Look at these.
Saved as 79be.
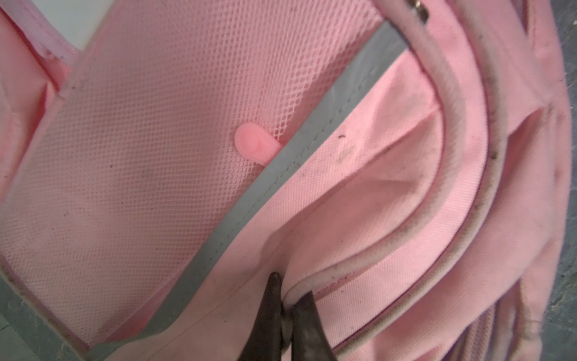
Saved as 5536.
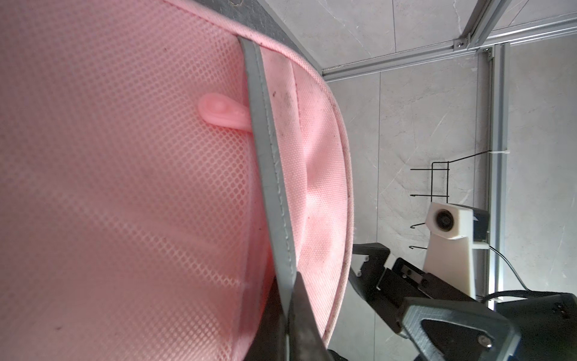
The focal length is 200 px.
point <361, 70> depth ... 70.0 centimetres.
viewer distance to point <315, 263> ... 12.0 centimetres.
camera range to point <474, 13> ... 46.7 centimetres.
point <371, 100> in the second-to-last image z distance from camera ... 6.3 centimetres.
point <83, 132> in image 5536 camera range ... 6.4 centimetres.
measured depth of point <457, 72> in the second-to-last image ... 6.3 centimetres.
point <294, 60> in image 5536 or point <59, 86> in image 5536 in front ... Point <59, 86> in image 5536.
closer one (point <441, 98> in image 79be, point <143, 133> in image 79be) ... Point <441, 98> in image 79be.
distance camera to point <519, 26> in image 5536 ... 49.9 centimetres.
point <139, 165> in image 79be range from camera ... 8.5 centimetres.
